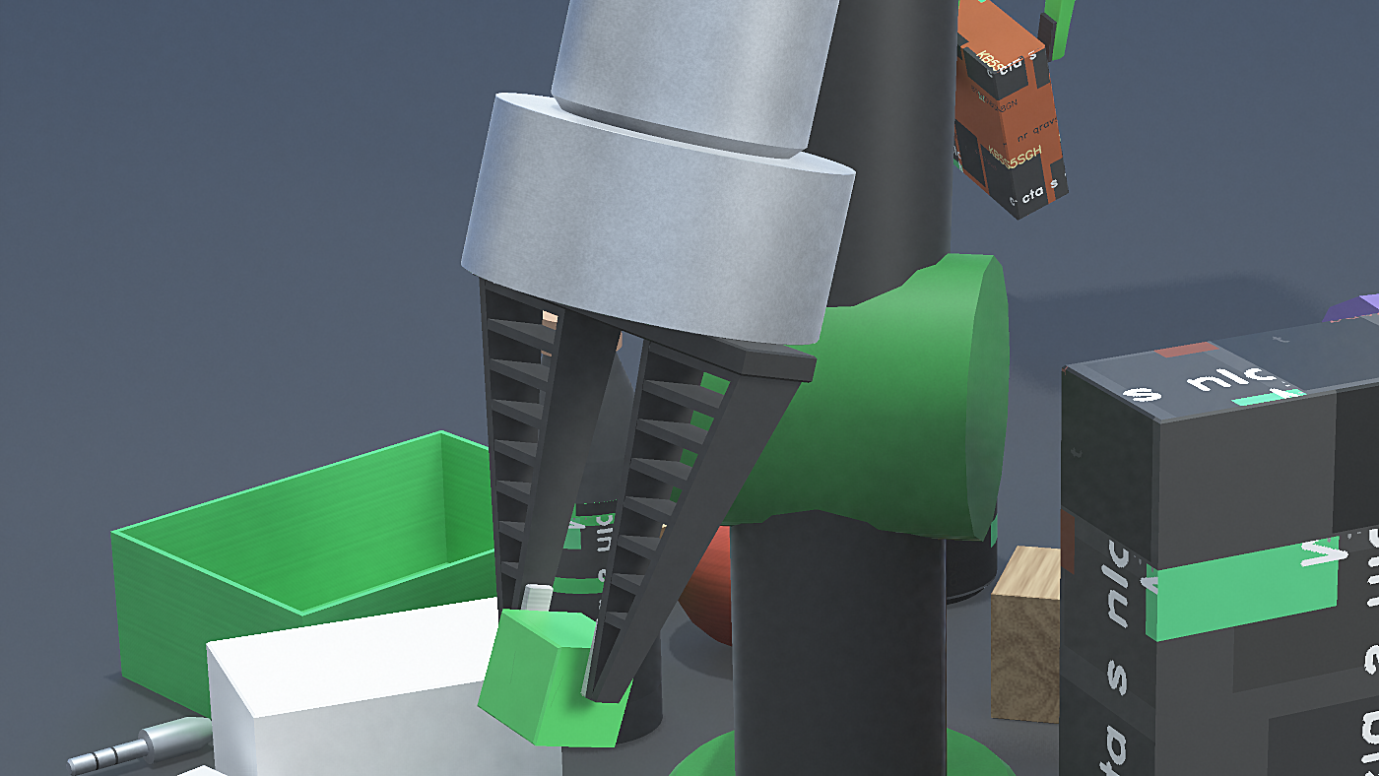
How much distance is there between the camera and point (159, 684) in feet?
4.513

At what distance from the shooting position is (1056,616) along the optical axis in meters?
1.318

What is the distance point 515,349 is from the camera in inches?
34.35

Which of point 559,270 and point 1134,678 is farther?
point 1134,678

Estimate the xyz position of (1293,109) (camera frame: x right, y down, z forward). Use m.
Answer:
(0.349, -0.161, 2.149)

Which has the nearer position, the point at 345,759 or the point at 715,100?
the point at 715,100

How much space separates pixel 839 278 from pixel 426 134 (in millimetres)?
1044

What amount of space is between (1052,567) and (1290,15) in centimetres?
110.6

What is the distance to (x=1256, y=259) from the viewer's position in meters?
1.868

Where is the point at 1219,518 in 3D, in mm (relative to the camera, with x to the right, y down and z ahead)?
(148, 36, 1035)

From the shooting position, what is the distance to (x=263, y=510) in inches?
55.90

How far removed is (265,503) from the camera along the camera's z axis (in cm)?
142.0

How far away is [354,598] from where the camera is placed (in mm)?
1307

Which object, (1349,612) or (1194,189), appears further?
(1194,189)

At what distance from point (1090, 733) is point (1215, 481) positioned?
96 mm

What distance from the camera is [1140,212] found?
1.955 meters

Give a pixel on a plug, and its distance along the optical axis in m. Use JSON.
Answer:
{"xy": [150, 745], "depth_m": 1.313}

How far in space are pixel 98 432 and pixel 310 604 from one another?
252 mm
